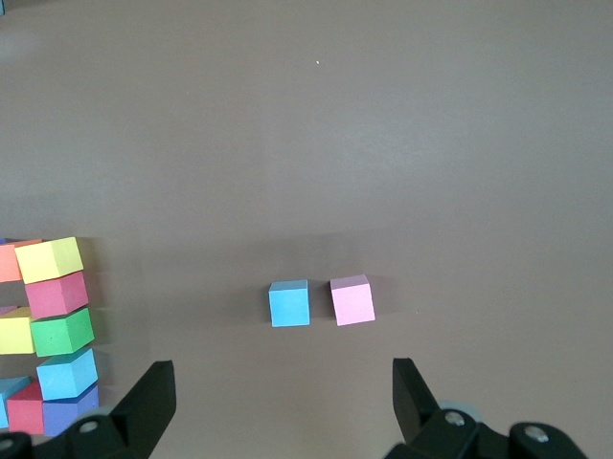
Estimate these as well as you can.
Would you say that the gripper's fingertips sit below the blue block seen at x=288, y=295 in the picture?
Yes.
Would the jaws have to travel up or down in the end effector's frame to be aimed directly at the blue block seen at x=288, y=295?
For pointing at the blue block seen at x=288, y=295, the required vertical shift in the end effector's frame is down.
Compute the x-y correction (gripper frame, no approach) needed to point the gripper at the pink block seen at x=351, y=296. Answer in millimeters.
To center the pink block seen at x=351, y=296 on the tool axis, the gripper moves 82 millimeters right and 92 millimeters down.
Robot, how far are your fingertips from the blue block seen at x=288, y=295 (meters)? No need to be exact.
I'd put it at 0.43 meters.
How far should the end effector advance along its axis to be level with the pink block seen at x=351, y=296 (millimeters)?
Close to 411 millimeters.
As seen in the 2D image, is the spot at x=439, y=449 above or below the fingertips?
In the 2D image, the spot at x=439, y=449 is below the fingertips.
